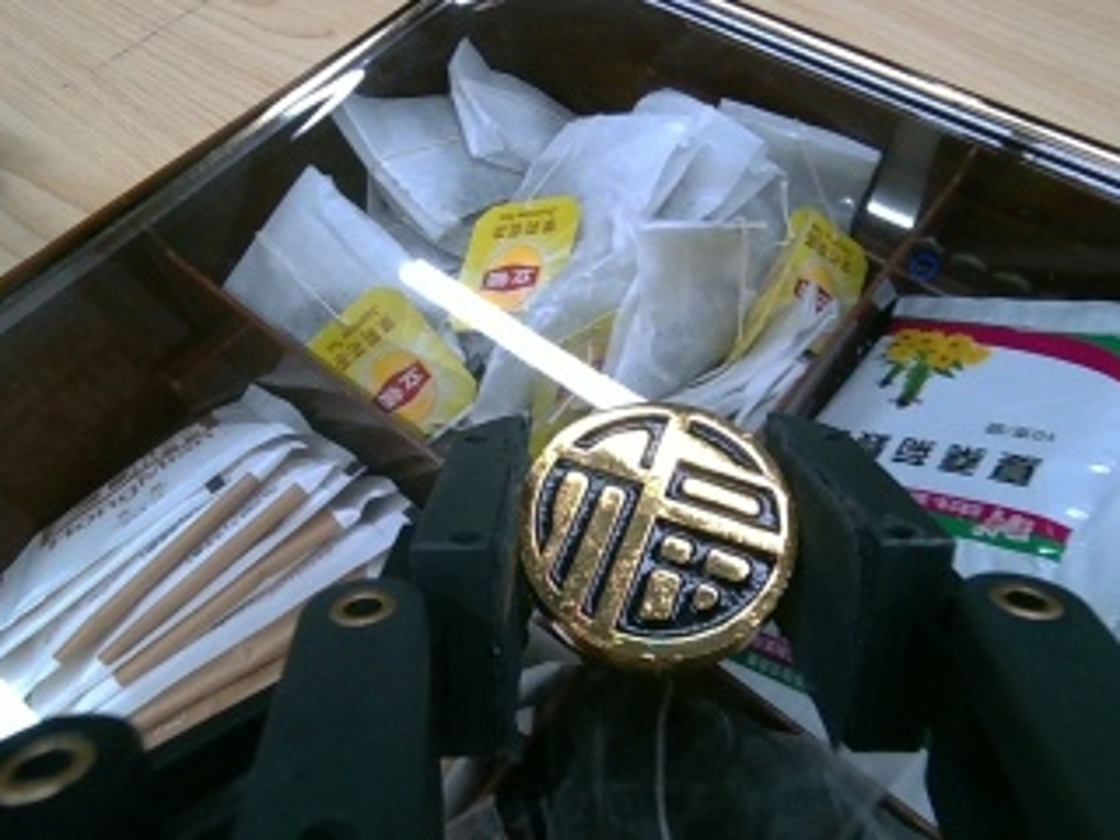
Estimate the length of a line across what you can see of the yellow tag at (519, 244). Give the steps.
Real span ≈ 2.5 cm
Opposite edges: (491, 302), (541, 202)
Span in the image = sqrt((541 - 491)^2 + (302 - 202)^2) = 112 px
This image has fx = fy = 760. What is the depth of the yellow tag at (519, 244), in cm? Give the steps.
Distance from the camera = focal length * real span / span in the image = 760 * 2.5 / 112 = 17.0 cm
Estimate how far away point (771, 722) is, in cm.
10.8
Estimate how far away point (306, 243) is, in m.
0.167
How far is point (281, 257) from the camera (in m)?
0.169
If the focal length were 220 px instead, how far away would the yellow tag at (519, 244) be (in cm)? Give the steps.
Distance from the camera = focal length * real span / span in the image = 220 * 2.5 / 112 = 4.9 cm
